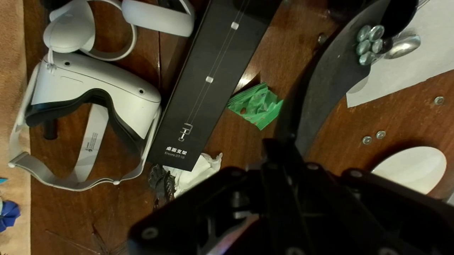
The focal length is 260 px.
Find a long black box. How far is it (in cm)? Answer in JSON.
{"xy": [235, 21], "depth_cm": 35.6}
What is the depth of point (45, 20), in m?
0.38
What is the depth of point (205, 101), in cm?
41.2
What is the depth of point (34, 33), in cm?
38.4
